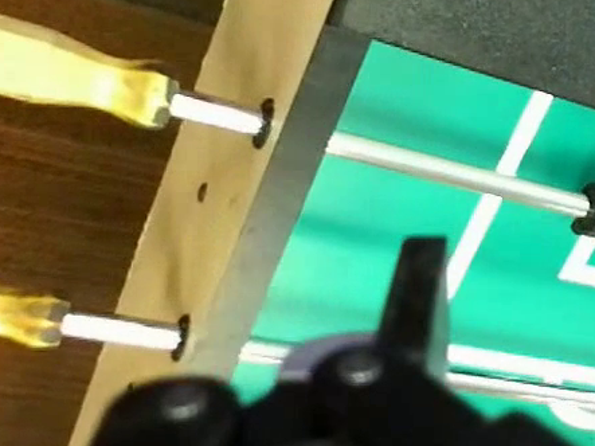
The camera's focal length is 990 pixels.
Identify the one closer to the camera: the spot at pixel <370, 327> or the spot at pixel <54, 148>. spot at pixel <370, 327>
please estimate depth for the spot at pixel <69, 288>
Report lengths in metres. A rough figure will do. 1.8
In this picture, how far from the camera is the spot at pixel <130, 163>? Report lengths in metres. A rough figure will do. 1.7
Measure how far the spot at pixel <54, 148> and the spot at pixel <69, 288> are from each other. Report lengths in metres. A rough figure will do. 0.3
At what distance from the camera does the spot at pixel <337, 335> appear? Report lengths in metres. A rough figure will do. 0.7
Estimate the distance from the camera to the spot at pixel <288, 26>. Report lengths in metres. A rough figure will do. 0.6
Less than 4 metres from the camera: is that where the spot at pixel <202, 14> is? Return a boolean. true
